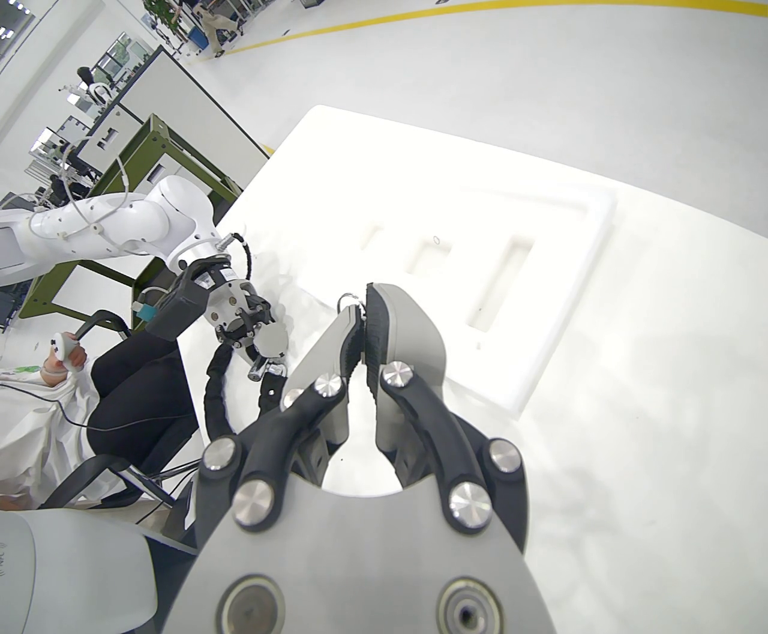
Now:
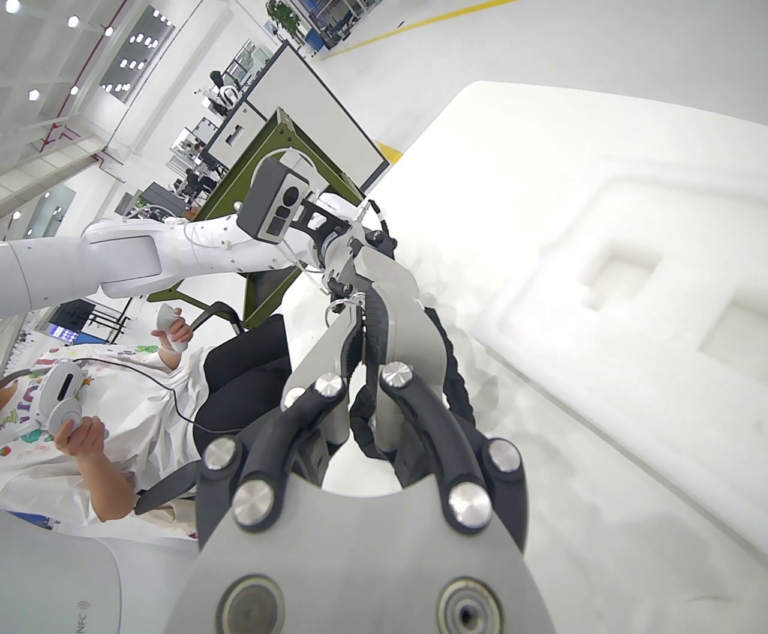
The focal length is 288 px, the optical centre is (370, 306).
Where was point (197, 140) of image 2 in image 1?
[62, 142]
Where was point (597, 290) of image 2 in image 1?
[367, 250]
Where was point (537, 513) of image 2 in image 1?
hidden
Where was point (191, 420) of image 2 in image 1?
[83, 425]
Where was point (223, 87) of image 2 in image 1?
[93, 85]
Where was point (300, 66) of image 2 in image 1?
[177, 72]
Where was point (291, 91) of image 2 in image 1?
[167, 97]
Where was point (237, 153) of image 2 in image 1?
[111, 158]
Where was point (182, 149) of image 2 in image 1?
[44, 152]
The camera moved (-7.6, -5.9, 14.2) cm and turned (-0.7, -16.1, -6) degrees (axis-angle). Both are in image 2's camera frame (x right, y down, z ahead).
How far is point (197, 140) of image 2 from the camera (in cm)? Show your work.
Same point in image 1: (62, 142)
Lens distortion: too large to triangulate
Estimated depth ≈ 491.9 cm
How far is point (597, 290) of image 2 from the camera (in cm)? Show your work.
Same point in image 1: (367, 250)
Lens distortion: too large to triangulate
Estimated depth ≈ 21.9 cm
